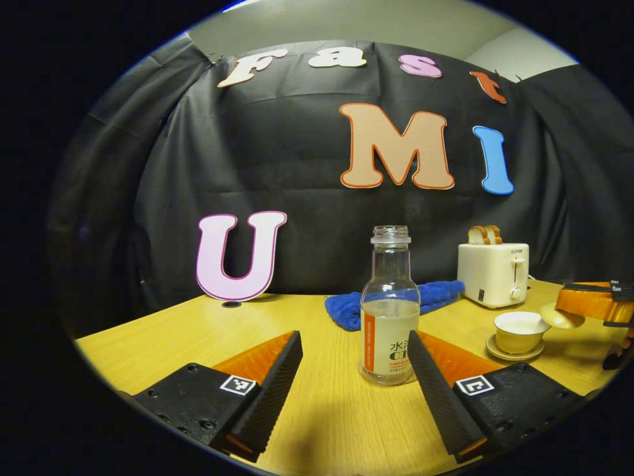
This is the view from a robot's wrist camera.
[request] camera to the surface at x=293, y=279 distance pls
Report lengths in mm. Tell me briefly.
[reply] The depth is 592 mm.
[request] How far does the surface at x=298, y=171 lie from the point of view of this shot in mm? Tell me briefly.
[reply] Roughly 568 mm from the viewpoint.
[request] What is the depth value of the surface at x=333, y=91 in mm? Tell me briefly.
[reply] Depth: 538 mm.
[request] Let me know the depth of the surface at x=457, y=217. Report lengths in mm. Tell me briefly.
[reply] Estimated at 522 mm.
[request] Does the surface at x=518, y=318 lie farther from the camera than the surface at x=476, y=187? (Y/N)
[reply] N
